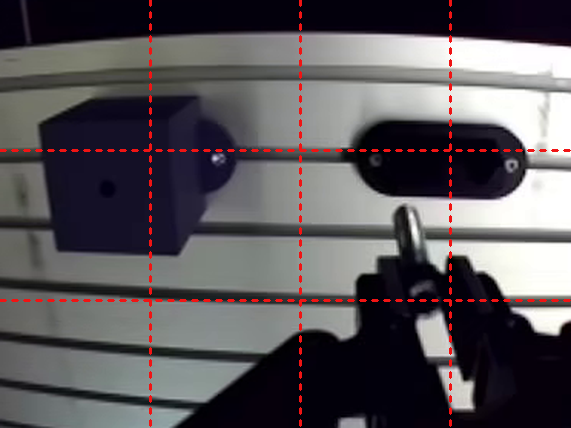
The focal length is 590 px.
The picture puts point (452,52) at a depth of 33 centimetres.
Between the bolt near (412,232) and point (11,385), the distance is 41 centimetres.
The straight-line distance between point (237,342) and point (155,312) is 6 centimetres.
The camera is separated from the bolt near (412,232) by 19 centimetres.
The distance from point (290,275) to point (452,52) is 18 centimetres.
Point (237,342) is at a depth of 41 centimetres.
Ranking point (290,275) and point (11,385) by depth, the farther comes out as point (11,385).
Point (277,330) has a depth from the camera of 40 centimetres.
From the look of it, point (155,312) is 41 centimetres from the camera.
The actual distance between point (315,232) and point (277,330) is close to 8 centimetres.
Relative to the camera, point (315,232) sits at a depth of 38 centimetres.
